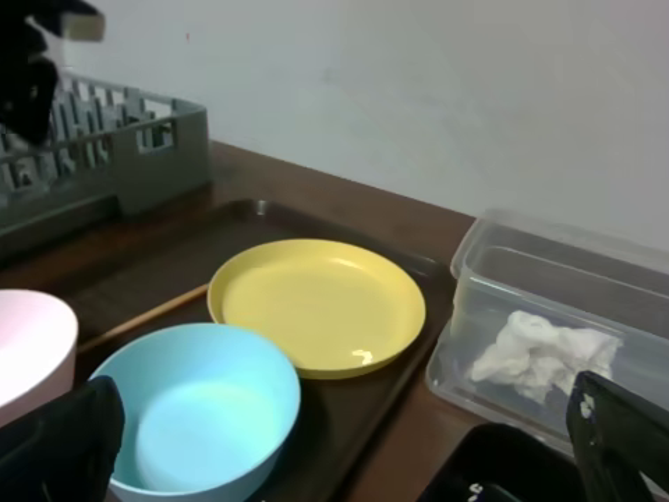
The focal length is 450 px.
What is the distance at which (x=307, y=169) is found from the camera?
0.710 m

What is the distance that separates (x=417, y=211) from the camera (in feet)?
2.008

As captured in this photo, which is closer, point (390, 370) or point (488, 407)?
point (488, 407)

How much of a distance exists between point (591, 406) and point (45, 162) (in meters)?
0.480

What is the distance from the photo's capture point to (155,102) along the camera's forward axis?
0.646m

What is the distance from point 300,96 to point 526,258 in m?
0.440

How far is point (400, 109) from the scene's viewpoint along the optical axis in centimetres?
60.3

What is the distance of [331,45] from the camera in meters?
0.620

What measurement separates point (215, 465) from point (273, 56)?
58.3 centimetres

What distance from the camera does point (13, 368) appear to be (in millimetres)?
310

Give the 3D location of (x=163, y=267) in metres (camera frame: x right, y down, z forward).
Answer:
(-0.164, 0.015, 0.435)

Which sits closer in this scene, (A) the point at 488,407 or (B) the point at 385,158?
(A) the point at 488,407

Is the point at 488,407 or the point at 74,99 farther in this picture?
the point at 74,99

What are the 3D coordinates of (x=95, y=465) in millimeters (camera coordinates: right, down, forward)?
(-47, 42, 88)

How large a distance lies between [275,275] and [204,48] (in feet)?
1.603

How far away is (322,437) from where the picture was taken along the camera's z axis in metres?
0.288

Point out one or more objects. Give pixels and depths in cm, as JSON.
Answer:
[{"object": "blue bowl", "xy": [195, 405], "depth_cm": 29.5}]

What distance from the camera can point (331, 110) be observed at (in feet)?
2.162
